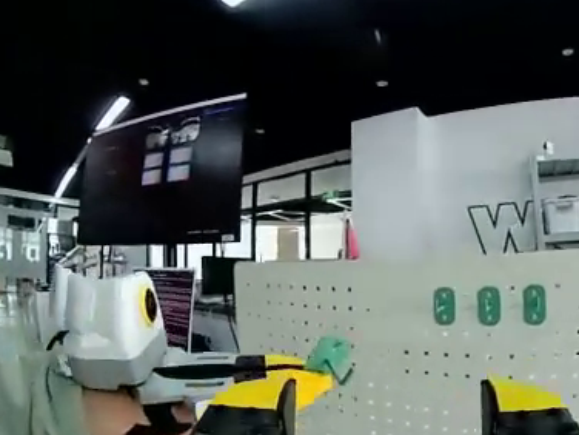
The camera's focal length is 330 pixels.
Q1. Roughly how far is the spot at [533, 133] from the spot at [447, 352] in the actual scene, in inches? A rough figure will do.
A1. 109 inches

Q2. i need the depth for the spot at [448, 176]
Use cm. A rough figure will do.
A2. 267 centimeters

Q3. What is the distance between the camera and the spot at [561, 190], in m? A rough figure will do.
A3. 1.96 meters

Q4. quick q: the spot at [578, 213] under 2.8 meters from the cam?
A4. yes

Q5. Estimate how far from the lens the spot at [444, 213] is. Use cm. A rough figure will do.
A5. 266 centimeters

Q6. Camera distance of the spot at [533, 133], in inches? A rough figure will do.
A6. 85 inches

